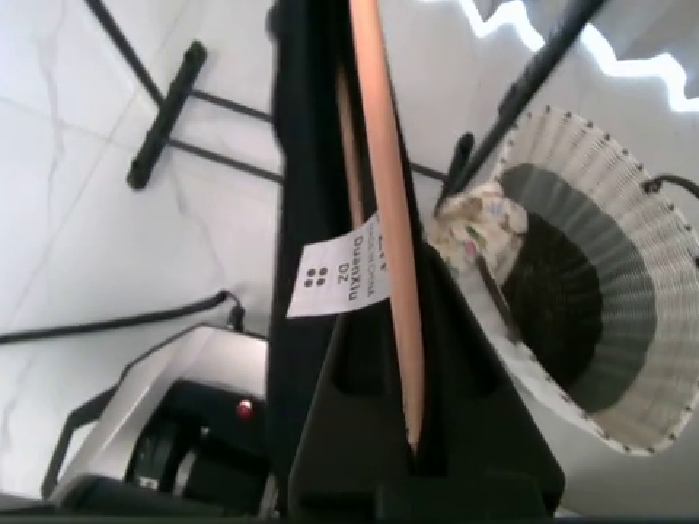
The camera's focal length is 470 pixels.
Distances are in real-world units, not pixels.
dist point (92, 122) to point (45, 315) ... 0.466 m
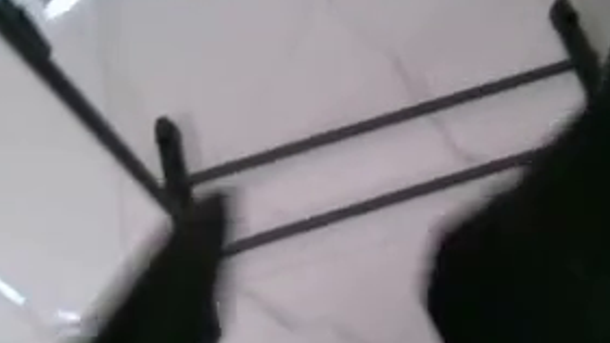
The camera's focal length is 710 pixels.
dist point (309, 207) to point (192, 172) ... 0.209 m
